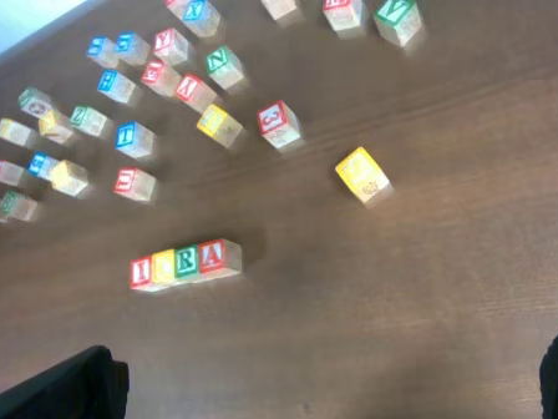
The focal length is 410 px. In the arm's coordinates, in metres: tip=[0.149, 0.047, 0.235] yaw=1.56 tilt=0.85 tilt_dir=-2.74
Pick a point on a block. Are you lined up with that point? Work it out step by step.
Block: at (361, 175)
Where the gripper would land, going straight down: (448, 365)
Gap right in the image ≈ -0.053 m
Gap up in the image ≈ 0.152 m
Image right, in the arm's axes = (cos(yaw), sin(yaw)) = (cos(1.56), sin(1.56)) = (0.011, 1.000)
Image up, in the arm's axes = (-sin(yaw), cos(yaw)) = (-1.000, 0.011)
Move = gap right · image right + gap up · image up = -0.053 · (0.011, 1.000) + 0.152 · (-1.000, 0.011) = (-0.153, -0.051) m
New position = tip + move = (0.149, 0.047) + (-0.153, -0.051) = (-0.004, -0.004) m
Distance to move = √((-0.153)² + (-0.051)²) = 0.161 m
Lined up (within 0.02 m)? 0.161 ≥ 0.02, so no
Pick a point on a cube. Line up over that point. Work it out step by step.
Cube: at (135, 185)
Where the gripper would land, going straight down: (448, 365)
Gap right in the image ≈ -0.323 m
Gap up in the image ≈ 0.192 m
Image right, in the arm's axes = (cos(yaw), sin(yaw)) = (cos(1.56), sin(1.56)) = (0.011, 1.000)
Image up, in the arm's axes = (-sin(yaw), cos(yaw)) = (-1.000, 0.011)
Move = gap right · image right + gap up · image up = -0.323 · (0.011, 1.000) + 0.192 · (-1.000, 0.011) = (-0.196, -0.321) m
New position = tip + move = (0.149, 0.047) + (-0.196, -0.321) = (-0.047, -0.274) m
Distance to move = √((-0.196)² + (-0.321)²) = 0.376 m
Lined up before the move (within 0.02 m)? 0.376 ≥ 0.02, so no
